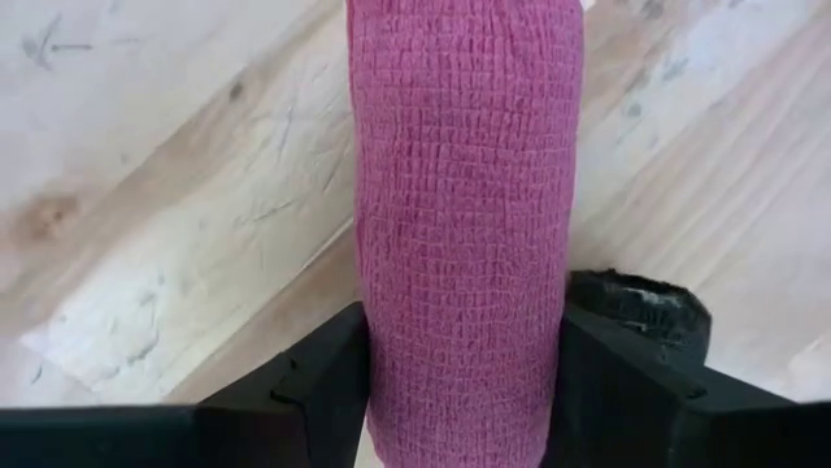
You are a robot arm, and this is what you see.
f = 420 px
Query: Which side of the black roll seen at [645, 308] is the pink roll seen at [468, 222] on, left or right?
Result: left
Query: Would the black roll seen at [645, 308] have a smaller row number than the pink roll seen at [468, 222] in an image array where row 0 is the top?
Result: no
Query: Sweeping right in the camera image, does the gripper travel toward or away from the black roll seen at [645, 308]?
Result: toward
